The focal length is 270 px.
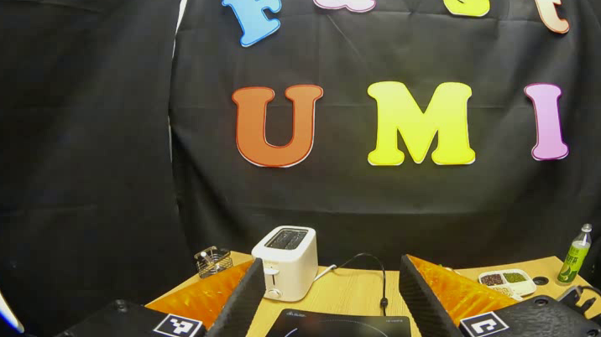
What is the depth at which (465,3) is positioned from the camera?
62.3 centimetres

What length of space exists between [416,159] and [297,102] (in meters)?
0.412

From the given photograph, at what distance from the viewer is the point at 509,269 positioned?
0.531m

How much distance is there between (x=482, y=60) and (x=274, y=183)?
0.815 metres

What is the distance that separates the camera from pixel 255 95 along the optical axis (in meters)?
0.825

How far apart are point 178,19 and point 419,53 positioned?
0.899 m

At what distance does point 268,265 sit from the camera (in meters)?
0.543

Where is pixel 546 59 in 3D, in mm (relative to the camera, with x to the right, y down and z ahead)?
(831, -414, 547)

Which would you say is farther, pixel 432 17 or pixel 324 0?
pixel 324 0

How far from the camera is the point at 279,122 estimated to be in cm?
81.9

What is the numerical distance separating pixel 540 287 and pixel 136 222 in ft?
3.971

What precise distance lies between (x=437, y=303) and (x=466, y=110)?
0.793 metres

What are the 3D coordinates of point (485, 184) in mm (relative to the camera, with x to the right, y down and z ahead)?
(561, 70, 681)

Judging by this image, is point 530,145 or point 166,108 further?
point 166,108

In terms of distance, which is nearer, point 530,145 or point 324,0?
point 530,145

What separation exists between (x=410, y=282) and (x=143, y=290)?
980 mm

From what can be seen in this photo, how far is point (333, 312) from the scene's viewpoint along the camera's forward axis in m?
0.527

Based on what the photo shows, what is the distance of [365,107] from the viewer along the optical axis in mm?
758

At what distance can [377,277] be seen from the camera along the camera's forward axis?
664 mm

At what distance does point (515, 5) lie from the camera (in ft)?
1.816

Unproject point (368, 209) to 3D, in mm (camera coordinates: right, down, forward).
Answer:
(202, 141, 779)
